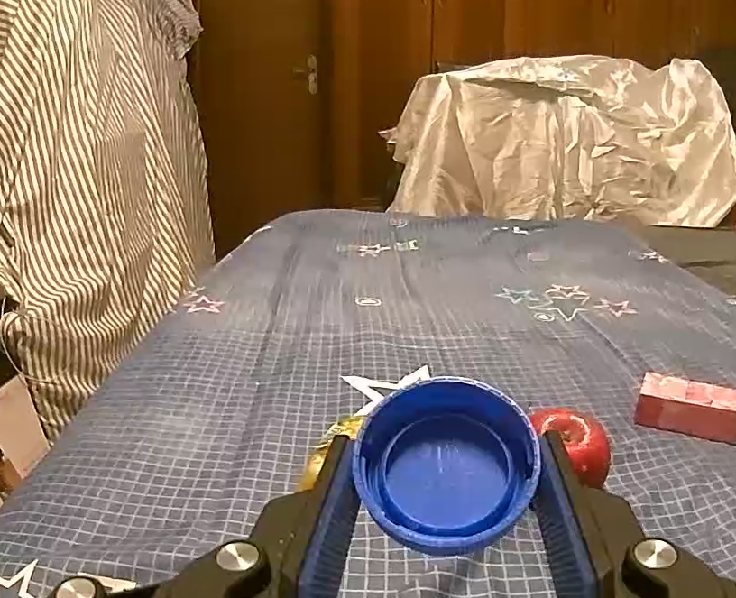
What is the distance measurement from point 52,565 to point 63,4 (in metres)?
1.40

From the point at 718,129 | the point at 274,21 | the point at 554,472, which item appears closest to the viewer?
the point at 554,472

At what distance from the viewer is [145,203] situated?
5.048ft

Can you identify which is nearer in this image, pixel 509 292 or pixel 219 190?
pixel 509 292

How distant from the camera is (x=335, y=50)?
1930 mm

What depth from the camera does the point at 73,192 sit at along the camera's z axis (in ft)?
3.93

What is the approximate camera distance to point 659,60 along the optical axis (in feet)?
6.07

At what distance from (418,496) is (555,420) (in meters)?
0.30

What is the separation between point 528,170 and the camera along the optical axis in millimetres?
1542

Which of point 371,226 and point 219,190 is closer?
point 371,226

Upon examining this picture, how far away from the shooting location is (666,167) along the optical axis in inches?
57.56

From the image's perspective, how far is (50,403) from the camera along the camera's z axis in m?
1.02

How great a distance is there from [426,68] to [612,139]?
0.78 metres

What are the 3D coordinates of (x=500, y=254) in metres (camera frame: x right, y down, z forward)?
(0.240, -0.082, 0.988)

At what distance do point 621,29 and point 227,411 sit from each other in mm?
2091

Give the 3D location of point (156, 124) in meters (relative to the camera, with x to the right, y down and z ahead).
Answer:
(-0.721, -0.581, 1.696)

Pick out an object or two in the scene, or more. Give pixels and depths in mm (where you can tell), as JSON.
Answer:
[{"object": "blue plastic cap", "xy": [445, 465], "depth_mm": 116}, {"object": "small pink carton", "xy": [699, 409], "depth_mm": 433}, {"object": "striped cloth", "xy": [84, 157], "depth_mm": 1220}, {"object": "red apple", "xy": [577, 441]}]

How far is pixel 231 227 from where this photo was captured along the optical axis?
2.62 meters
